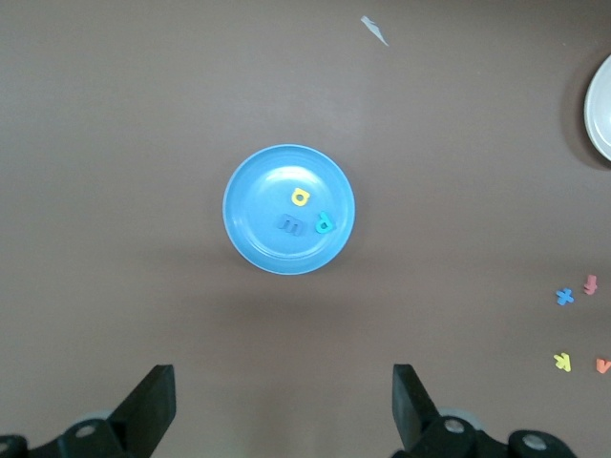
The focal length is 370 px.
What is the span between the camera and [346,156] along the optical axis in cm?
57.1

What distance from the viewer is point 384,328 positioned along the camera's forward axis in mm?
620

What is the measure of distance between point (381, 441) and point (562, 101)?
64.3cm

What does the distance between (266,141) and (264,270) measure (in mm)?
201

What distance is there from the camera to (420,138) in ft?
1.877

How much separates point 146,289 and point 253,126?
0.309 metres

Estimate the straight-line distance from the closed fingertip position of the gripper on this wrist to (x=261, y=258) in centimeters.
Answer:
41.4

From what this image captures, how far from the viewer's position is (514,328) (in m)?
0.633

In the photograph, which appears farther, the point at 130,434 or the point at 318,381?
the point at 318,381

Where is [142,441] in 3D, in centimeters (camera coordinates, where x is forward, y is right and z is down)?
(12.2, -5.5, 6.9)

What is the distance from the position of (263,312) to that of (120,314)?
229 millimetres

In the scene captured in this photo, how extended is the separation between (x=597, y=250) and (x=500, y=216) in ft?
0.602

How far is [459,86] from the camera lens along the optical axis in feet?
1.843

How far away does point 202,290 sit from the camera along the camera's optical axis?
59.4 cm

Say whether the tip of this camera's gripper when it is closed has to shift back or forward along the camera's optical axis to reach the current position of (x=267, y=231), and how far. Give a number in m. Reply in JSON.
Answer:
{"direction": "forward", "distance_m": 0.412}

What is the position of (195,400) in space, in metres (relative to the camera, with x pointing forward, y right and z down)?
(0.625, -0.192, 0.284)

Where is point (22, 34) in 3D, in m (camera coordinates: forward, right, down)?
(0.520, -0.404, -0.281)

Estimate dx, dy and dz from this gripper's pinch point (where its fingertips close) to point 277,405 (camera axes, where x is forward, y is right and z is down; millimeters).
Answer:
(469, -43, 234)

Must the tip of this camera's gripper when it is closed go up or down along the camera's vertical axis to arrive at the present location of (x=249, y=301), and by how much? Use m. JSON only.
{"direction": "down", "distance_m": 0.048}

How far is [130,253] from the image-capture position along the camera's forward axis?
57.9cm

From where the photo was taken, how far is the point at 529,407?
0.660 meters

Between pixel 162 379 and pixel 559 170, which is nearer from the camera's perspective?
pixel 162 379

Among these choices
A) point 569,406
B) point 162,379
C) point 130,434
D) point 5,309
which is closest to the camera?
point 130,434

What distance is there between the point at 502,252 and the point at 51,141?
0.727m

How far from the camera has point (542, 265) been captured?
617mm

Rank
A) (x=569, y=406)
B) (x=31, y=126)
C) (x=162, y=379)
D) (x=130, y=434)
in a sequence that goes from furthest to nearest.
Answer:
(x=569, y=406) > (x=31, y=126) > (x=162, y=379) > (x=130, y=434)

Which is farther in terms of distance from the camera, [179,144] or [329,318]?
[329,318]
